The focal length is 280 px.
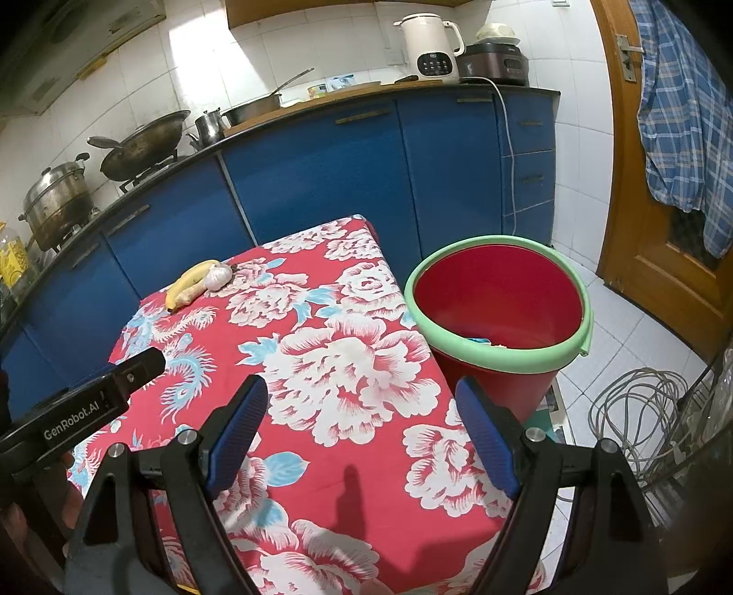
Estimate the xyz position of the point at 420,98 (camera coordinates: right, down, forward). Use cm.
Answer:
(15.6, -56.8, 61.9)

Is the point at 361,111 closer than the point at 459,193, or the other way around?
the point at 361,111

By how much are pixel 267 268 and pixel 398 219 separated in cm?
47.4

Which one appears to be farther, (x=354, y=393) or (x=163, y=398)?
(x=163, y=398)

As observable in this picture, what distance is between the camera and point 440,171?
768 millimetres

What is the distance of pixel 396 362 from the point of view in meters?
0.251

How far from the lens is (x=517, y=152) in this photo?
825 millimetres

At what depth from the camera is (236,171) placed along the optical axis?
571mm

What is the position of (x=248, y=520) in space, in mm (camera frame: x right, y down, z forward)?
(-89, 167, 156)

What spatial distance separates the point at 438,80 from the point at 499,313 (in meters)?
0.651

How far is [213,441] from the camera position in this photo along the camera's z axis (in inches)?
2.73

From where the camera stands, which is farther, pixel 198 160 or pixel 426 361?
pixel 198 160

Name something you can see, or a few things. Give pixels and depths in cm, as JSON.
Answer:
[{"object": "red bucket", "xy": [497, 302], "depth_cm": 44.6}]

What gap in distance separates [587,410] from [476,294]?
586mm

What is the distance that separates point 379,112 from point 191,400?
733 mm

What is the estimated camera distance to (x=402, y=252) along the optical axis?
2.878ft

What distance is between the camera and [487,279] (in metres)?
0.429

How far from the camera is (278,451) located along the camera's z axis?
0.666 feet
